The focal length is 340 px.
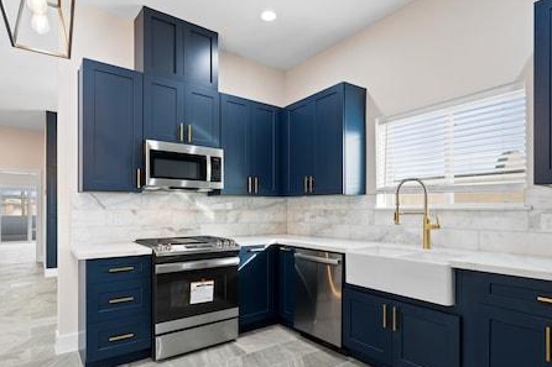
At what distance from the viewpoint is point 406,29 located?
10.3ft

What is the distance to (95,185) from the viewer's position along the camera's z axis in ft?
9.08

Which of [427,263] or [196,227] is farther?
[196,227]

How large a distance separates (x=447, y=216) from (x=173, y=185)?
2342mm

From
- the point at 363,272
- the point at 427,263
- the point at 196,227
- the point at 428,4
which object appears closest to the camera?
the point at 427,263

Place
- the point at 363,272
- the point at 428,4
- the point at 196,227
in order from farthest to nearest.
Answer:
the point at 196,227 → the point at 428,4 → the point at 363,272

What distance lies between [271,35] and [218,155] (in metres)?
1.41

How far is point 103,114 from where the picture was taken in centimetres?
284

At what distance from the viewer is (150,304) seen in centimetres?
260

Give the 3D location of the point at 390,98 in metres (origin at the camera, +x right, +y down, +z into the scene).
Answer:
(1.07, -0.79, 3.22)

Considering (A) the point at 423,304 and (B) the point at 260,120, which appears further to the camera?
(B) the point at 260,120

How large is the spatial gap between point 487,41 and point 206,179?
2.55 metres

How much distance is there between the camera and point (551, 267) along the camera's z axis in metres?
1.74

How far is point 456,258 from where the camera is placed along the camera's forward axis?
6.73 ft

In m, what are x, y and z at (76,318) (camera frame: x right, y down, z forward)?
(-1.77, 1.20, 2.87)

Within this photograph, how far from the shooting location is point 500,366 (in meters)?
1.77

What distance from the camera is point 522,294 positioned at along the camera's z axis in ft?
5.61

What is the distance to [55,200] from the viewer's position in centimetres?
622

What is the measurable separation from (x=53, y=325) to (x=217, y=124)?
9.09 ft

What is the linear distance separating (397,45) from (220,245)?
244cm

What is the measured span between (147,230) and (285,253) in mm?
1375

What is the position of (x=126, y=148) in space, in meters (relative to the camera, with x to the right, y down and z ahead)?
(-1.29, -0.29, 2.94)

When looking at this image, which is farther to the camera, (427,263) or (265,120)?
(265,120)
